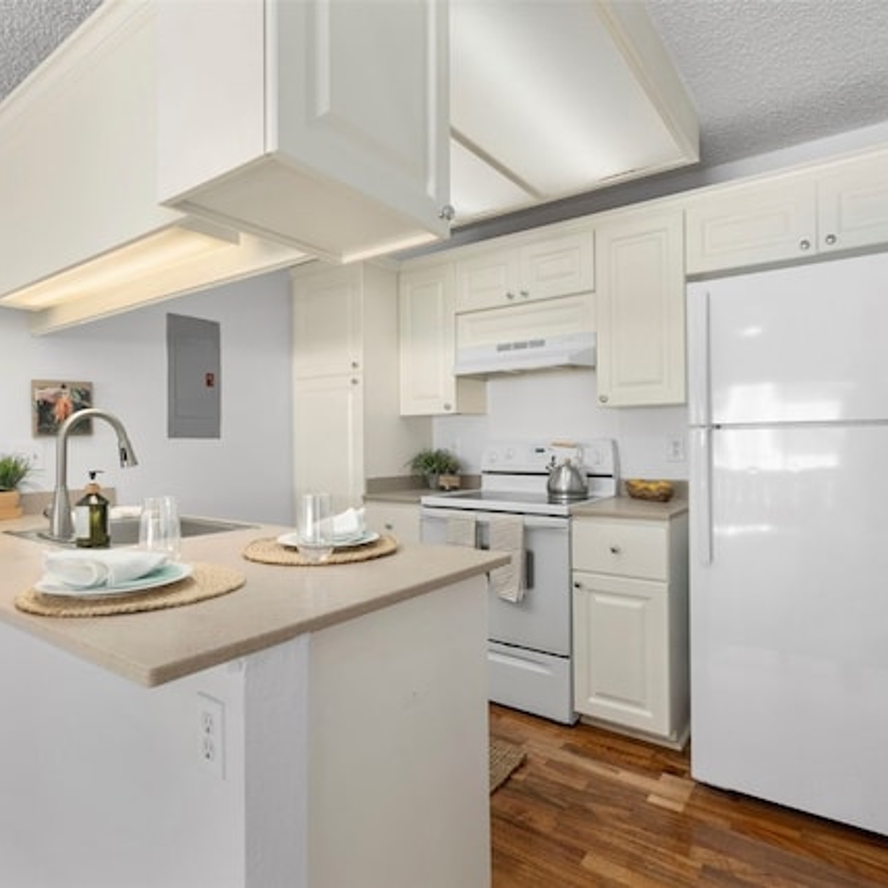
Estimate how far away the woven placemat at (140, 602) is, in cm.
102.6
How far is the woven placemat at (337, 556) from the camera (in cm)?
144.6
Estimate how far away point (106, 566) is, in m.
1.015
